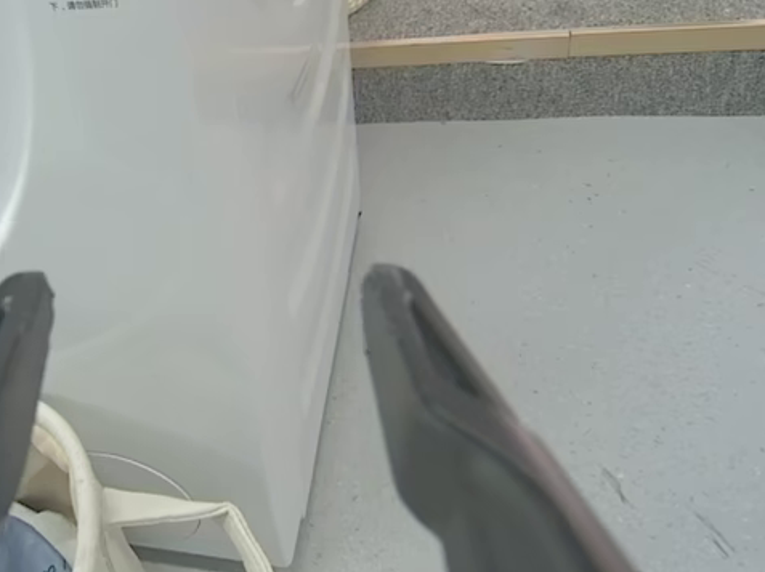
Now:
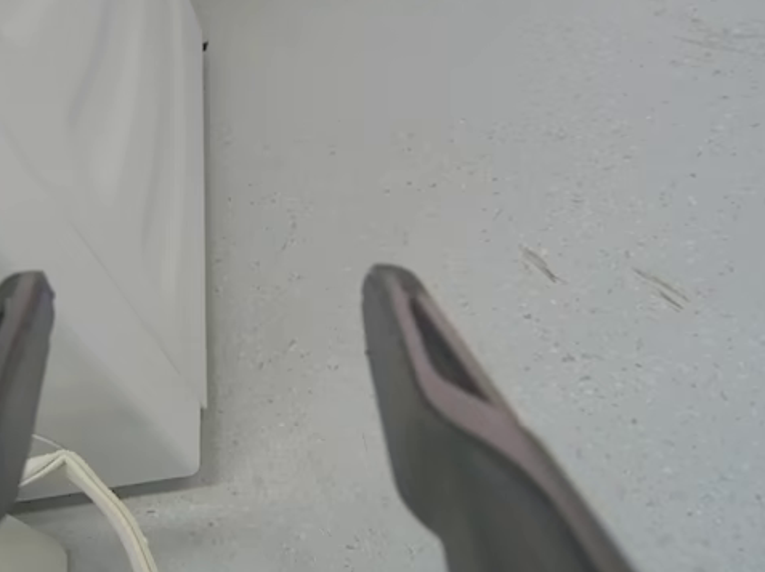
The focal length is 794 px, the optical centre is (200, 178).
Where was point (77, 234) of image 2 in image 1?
[272, 342]
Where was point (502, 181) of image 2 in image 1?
[594, 407]
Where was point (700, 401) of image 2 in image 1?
out of view
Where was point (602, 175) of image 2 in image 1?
[682, 427]
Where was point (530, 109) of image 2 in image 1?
[631, 354]
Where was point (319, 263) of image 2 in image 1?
hidden
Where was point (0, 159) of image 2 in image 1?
[251, 272]
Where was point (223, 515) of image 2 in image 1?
out of view
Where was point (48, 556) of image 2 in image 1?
out of view
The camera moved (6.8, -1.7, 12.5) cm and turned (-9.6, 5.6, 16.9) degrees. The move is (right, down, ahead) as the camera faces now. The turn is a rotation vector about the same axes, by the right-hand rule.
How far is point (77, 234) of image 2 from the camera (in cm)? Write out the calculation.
Same point in image 1: (272, 342)
Lens distortion: small
Corrected for the turn = (272, 342) rotated by (9.6, -5.6, -16.9) degrees = (219, 192)
Disparity in x = 219 - 77 = 142 px
Pixels from centre = 219 - 200 = 19 px
Depth = (focal length × move right - pixels from centre × move ahead) / disparity = (794 × 6.8 - 19 × 12.5) / 142 = (5399.2 - 237.5) / 142 = 5161.7 / 142 = 36.4 cm
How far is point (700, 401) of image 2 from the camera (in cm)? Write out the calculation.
Same point in image 1: out of view, so can't triangulate
Depth by eye ≈ 40.6 cm
